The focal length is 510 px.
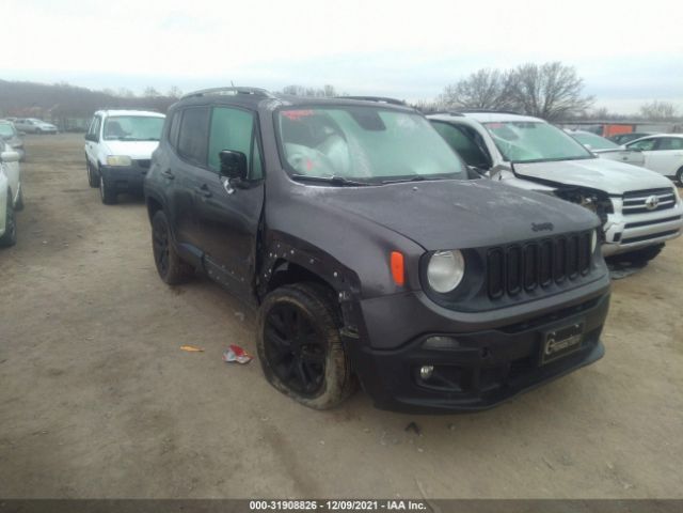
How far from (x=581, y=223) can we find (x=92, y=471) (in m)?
3.01

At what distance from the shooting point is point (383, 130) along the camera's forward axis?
387cm

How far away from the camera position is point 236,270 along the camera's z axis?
12.2 feet

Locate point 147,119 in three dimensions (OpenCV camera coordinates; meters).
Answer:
(-4.29, -3.03, 11.23)

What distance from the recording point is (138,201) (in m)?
10.8

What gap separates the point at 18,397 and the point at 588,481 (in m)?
3.45

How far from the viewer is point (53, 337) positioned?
4.18m

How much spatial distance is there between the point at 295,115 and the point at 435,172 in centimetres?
111

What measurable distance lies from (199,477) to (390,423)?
112cm

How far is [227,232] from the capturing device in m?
3.72

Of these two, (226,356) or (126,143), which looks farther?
(126,143)

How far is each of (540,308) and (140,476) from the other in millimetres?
2228

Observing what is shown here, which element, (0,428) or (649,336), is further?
(649,336)

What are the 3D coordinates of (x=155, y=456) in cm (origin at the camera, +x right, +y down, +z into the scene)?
(-101, 108, 275)

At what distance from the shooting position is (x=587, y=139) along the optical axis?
1206 centimetres

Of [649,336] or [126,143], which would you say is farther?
[126,143]

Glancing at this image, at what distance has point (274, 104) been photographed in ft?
11.9

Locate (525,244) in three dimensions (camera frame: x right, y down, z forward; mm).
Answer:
(964, -64, 2658)

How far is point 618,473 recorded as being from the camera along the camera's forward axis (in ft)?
8.71

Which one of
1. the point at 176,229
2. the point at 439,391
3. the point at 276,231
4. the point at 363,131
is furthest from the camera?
the point at 176,229

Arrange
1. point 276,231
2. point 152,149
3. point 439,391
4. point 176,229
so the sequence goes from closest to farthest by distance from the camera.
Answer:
1. point 439,391
2. point 276,231
3. point 176,229
4. point 152,149

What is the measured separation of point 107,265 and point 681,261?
23.7 ft

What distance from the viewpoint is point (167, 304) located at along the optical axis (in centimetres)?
496
